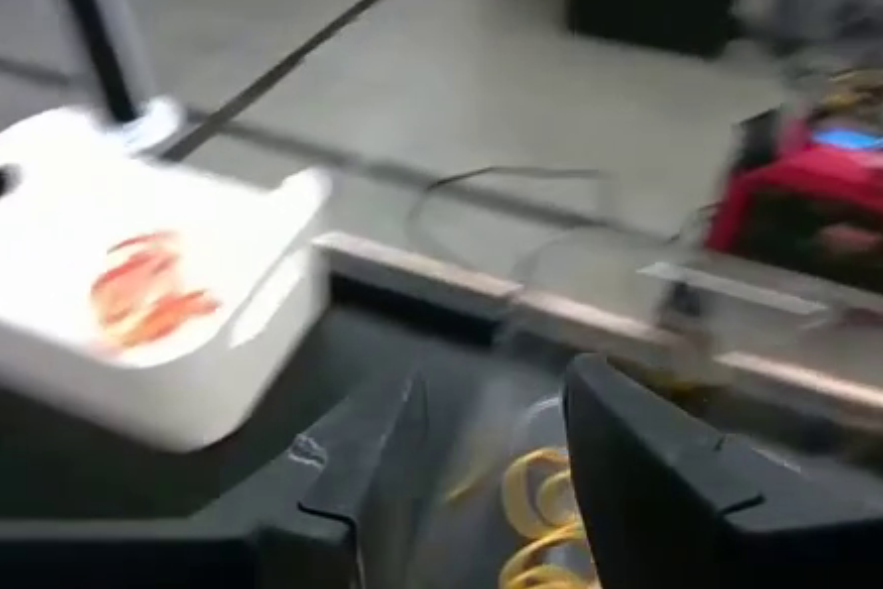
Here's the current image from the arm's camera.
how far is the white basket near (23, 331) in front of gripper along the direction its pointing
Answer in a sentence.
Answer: The forward distance from the fingertips along the gripper's axis to the white basket near (23, 331) is 6.3 inches.
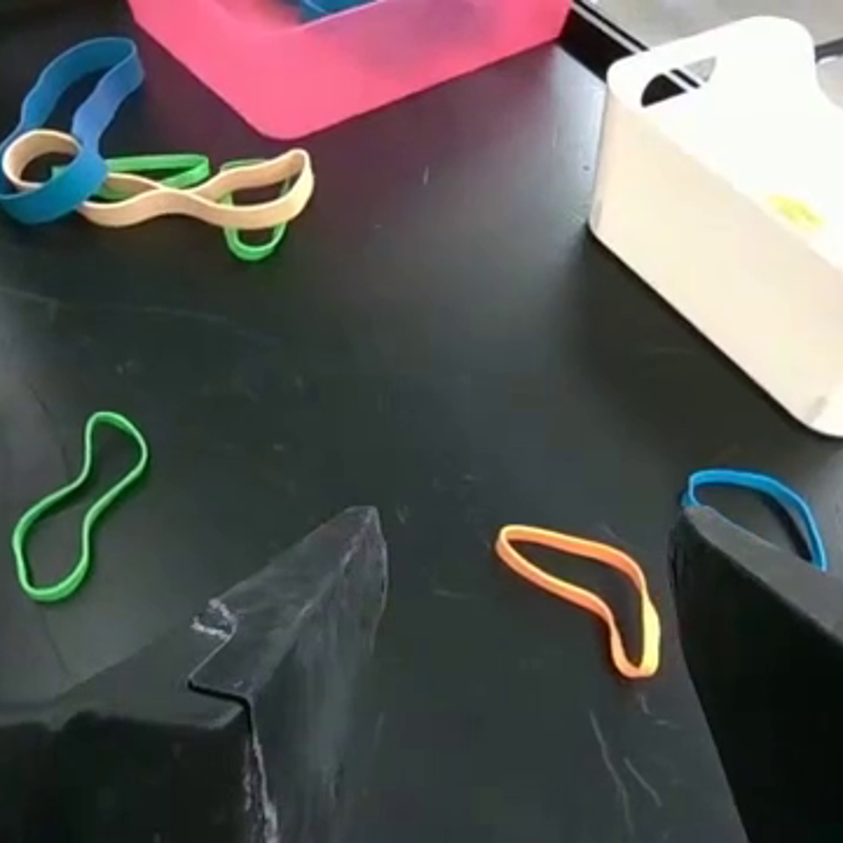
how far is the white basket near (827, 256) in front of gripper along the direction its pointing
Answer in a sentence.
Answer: The forward distance from the fingertips along the gripper's axis to the white basket near (827, 256) is 7.6 inches.
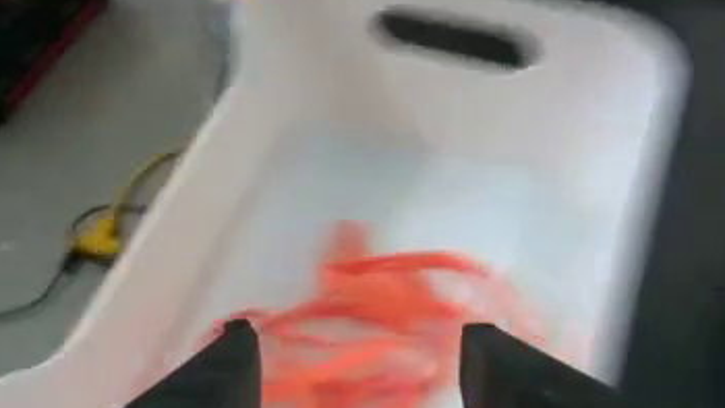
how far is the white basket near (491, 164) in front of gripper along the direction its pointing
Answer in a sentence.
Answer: The forward distance from the fingertips along the gripper's axis to the white basket near (491, 164) is 6.2 inches.
